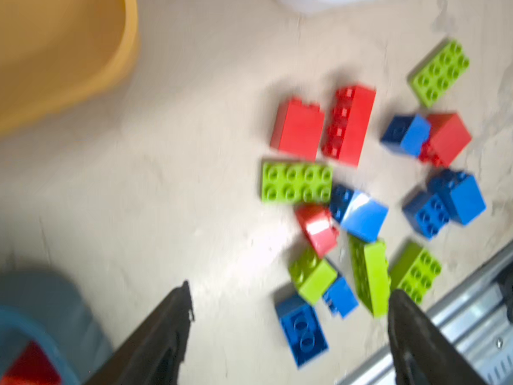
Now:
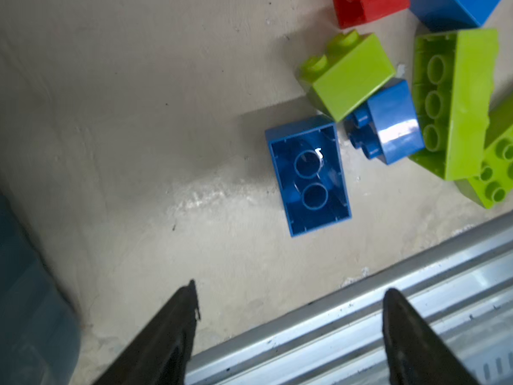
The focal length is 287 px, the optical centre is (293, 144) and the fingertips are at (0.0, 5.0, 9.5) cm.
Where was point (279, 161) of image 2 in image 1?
[286, 328]
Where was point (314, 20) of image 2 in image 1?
[295, 240]
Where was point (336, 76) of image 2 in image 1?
[309, 285]
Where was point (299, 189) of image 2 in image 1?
[298, 341]
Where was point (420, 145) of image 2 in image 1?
[358, 303]
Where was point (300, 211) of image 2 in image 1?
[300, 353]
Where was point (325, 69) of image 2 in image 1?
[303, 282]
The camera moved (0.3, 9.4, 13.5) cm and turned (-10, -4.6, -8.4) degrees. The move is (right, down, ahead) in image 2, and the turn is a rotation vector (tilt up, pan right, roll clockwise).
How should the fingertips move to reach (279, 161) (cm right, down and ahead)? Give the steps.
Same point in image 1: (286, 328)
Lens distortion: small, but non-square pixels can throw off triangulation
Estimated depth ≈ 13.6 cm
Right of the camera = (x - centre x) * depth / focal length = (279 - 293) * 13.6 / 287 = -0.7 cm
Down from the camera = (y - centre y) * depth / focal length = (161 - 144) * 13.6 / 287 = 0.8 cm
From the fingertips = (right, down, depth) - fingertips = (-0.7, 0.8, 13.6) - (0.0, 5.0, 9.5) = (-0.7, -4.2, 4.1) cm
Would closing now pinch that exact spot? no
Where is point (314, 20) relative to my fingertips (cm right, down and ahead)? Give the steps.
Same point in image 1: (295, 240)
Lens distortion: small, but non-square pixels can throw off triangulation
Estimated depth ≈ 13.8 cm
Right of the camera ≈ 1.0 cm
Down from the camera ≈ -5.6 cm
From the fingertips = (right, down, depth) - fingertips = (1.0, -5.6, 13.8) - (0.0, 5.0, 9.5) = (1.0, -10.6, 4.3) cm
Would closing now pinch that exact spot? no
